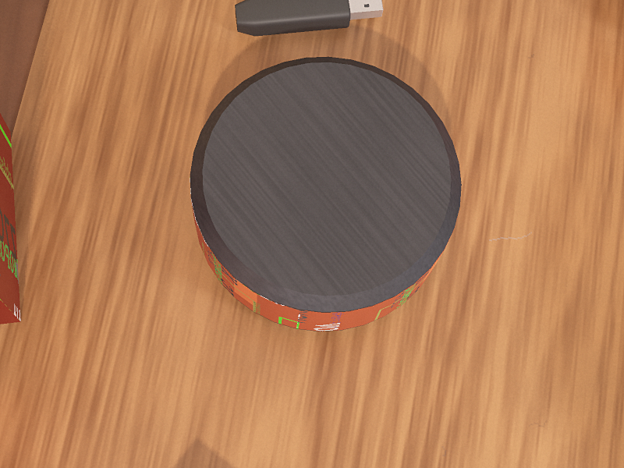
Nearer to camera: the spot at (x=408, y=236), or the spot at (x=591, y=42)? -> spot at (x=408, y=236)
From the camera's point of view, is the can seen at (x=324, y=193) or the spot at (x=147, y=43) farther away? -> spot at (x=147, y=43)
Is the plug seen at (x=301, y=15) less than 20 centimetres from the camera? -> No.
